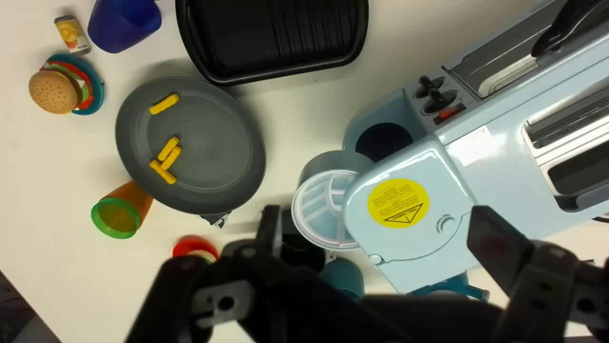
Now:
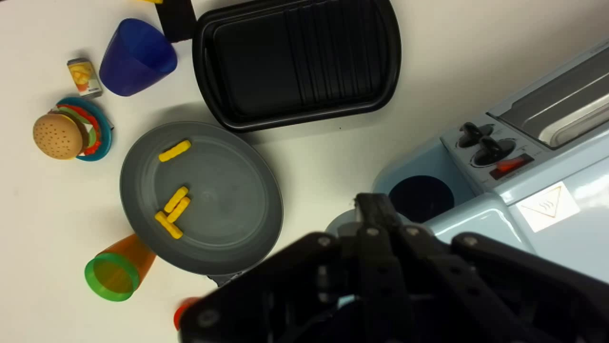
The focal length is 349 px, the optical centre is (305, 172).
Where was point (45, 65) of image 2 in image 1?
[32, 22]
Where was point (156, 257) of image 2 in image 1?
[153, 200]
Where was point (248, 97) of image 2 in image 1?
[230, 52]
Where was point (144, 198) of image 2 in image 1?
[139, 148]
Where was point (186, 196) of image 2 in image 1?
[177, 145]
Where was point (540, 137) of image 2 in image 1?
[480, 88]
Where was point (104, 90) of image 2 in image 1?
[93, 47]
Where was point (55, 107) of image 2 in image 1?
[46, 64]
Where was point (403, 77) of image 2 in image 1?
[370, 34]
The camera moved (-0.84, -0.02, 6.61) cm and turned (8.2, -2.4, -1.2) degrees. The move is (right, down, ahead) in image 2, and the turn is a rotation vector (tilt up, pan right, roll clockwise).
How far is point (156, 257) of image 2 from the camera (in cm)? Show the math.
Match in image 1: (153, 200)
Lens distortion: small
With the camera's turn undone = (153, 200) rotated by (-8.2, 2.4, 1.2) degrees = (166, 247)
Shift in x = 166 - 156 = 10 px
Pixels from centre = 166 - 305 = -139 px
Depth = (focal length * move right - pixels from centre * move ahead) / shift = (349 * (-0.84) - (-139) * 6.61) / 10 = (-293.16 - (-918.79)) / 10 = 625.63 / 10 = 62.6 cm
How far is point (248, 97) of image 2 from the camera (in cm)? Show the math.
Match in image 1: (230, 52)
Lens distortion: small
With the camera's turn undone = (230, 52) rotated by (-8.2, 2.4, 1.2) degrees = (250, 105)
Shift in y = 105 - 97 = 8 px, too small to triangulate
Depth by eye ≈ 49.7 cm
